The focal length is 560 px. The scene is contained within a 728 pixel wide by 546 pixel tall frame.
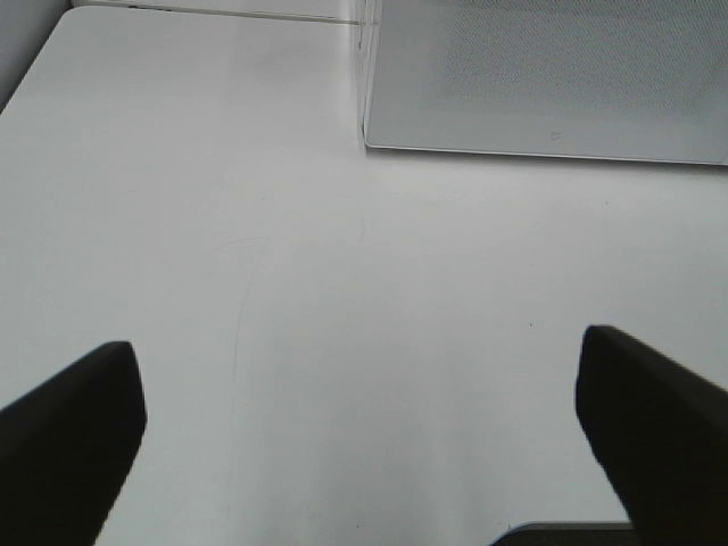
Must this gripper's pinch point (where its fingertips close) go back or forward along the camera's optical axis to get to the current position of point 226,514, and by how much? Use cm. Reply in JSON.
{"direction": "forward", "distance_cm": 20.2}

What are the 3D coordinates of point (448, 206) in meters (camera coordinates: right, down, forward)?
(0.077, -0.037, 0.499)

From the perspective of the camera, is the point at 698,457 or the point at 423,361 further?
the point at 423,361

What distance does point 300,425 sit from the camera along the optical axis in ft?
1.18

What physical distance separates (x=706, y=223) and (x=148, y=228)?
0.48m

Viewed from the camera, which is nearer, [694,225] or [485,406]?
[485,406]

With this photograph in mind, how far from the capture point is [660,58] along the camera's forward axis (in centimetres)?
46.3

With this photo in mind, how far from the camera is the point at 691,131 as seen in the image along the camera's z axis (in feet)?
1.70

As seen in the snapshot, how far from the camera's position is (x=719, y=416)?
8.3 cm

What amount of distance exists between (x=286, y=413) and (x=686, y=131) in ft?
1.43

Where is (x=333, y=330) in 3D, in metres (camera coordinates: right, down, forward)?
(-0.020, 0.060, 0.408)

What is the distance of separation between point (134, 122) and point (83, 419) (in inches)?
19.68

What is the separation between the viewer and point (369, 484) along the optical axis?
340 mm

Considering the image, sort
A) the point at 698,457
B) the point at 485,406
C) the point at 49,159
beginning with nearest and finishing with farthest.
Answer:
the point at 698,457, the point at 485,406, the point at 49,159

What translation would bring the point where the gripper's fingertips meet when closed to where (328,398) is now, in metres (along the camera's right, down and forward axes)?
(-0.022, 0.068, 0.252)

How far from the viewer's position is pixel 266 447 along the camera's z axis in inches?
13.74

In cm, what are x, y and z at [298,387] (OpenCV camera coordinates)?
(-4.2, 9.3, 37.7)

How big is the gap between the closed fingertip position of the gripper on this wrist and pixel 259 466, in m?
0.25

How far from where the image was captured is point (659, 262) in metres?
0.47

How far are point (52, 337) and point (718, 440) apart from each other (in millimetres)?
404

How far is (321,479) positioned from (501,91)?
34.1 cm

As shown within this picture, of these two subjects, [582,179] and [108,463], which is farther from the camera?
[582,179]

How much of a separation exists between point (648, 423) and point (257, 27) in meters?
0.67

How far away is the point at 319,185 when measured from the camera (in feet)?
1.66

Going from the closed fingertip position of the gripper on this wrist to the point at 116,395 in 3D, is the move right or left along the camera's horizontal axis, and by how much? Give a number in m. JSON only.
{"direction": "left", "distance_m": 0.047}

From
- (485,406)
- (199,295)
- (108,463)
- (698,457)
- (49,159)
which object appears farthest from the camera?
(49,159)

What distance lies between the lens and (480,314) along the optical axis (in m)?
0.43
